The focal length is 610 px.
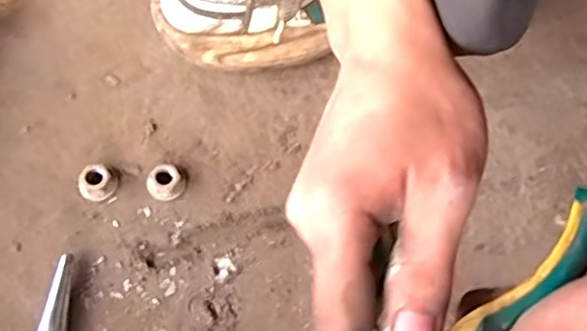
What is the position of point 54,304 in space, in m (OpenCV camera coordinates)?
(-0.141, 0.082, 0.363)

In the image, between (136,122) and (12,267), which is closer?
(12,267)

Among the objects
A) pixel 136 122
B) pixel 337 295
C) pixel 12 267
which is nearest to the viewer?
pixel 337 295

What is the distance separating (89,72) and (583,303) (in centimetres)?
36.3

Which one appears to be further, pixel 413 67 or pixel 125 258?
pixel 125 258

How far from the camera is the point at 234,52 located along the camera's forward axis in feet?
1.395

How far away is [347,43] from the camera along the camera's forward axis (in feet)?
0.842

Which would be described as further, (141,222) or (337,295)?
(141,222)

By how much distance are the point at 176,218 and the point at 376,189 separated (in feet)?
0.709

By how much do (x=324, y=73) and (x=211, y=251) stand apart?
0.500ft

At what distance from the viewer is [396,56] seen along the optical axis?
0.767 feet

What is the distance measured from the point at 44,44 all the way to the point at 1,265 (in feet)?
0.535

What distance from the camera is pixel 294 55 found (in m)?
0.438

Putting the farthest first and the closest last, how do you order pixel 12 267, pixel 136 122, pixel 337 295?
pixel 136 122 > pixel 12 267 > pixel 337 295

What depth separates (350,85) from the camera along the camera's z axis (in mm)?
239

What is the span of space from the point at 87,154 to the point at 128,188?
0.039 m

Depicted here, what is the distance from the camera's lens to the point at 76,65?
0.442 meters

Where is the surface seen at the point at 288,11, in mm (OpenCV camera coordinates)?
(-3, -99, 393)

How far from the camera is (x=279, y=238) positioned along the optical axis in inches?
15.73

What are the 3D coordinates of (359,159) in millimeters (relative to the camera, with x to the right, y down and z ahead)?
(24, -2, 218)

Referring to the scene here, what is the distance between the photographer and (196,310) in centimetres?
38.1

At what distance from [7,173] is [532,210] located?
0.353m

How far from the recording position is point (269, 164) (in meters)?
0.420
